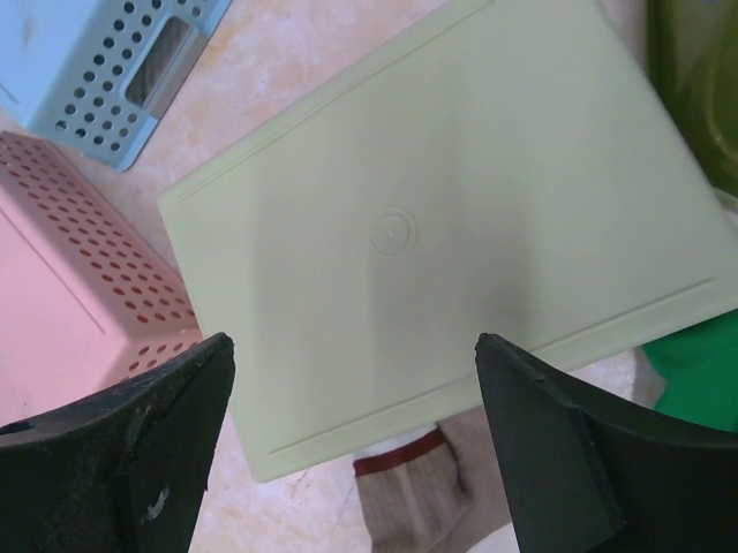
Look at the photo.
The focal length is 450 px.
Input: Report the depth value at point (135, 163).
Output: 15.5 in
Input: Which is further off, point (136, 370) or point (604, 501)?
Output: point (136, 370)
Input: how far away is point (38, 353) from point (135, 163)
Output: 7.0 in
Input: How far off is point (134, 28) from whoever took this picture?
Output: 12.9 in
